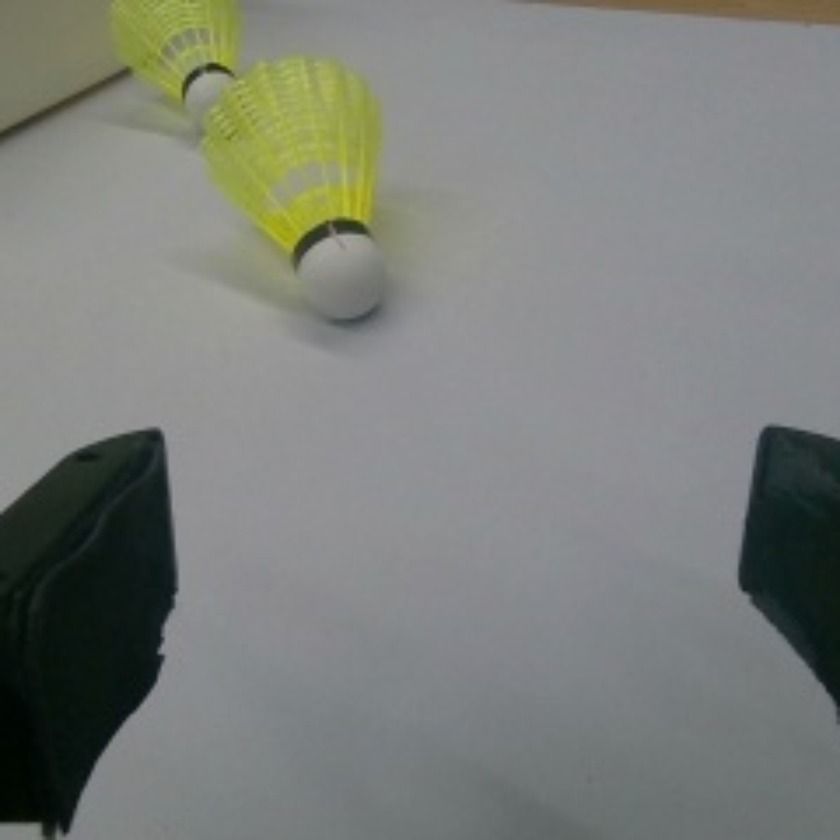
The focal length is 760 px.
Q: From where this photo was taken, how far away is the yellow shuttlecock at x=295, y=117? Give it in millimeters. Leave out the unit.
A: 241
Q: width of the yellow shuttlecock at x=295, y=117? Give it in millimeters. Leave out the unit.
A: 50
